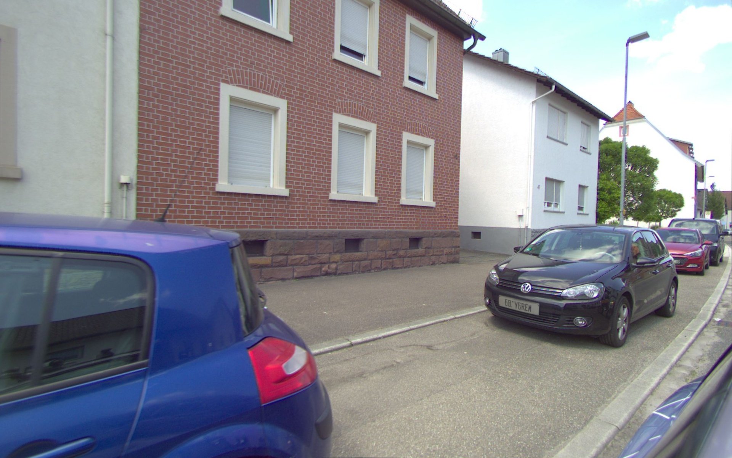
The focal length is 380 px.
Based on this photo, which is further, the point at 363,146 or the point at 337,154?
the point at 363,146

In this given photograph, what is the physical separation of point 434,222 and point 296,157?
4.85 metres

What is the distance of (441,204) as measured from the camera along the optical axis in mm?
11105

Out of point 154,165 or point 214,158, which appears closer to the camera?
point 154,165

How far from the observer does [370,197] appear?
29.8ft

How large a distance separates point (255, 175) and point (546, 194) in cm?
1325

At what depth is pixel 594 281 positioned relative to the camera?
14.9 feet

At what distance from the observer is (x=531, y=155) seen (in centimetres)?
1508

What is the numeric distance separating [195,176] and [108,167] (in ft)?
4.12

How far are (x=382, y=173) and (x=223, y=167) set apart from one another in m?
4.01

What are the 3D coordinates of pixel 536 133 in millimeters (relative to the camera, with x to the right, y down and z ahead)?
(6974, -3486, 15045)

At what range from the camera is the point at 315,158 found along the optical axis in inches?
319

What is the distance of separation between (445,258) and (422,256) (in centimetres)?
105

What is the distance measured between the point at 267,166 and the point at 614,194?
20.3m

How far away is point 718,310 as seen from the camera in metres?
6.92

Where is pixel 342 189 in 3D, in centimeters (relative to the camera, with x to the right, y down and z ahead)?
(-42, -80, 881)

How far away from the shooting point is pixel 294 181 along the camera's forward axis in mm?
7724

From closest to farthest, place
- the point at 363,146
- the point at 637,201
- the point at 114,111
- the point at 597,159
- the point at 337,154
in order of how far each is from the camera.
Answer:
the point at 114,111
the point at 337,154
the point at 363,146
the point at 597,159
the point at 637,201

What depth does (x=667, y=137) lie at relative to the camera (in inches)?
1616

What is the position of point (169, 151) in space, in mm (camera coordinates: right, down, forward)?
(-3097, -1131, 6116)

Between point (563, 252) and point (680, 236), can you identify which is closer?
point (563, 252)

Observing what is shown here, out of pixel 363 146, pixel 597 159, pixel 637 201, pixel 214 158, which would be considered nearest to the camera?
pixel 214 158

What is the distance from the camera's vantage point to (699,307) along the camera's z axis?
6.97m
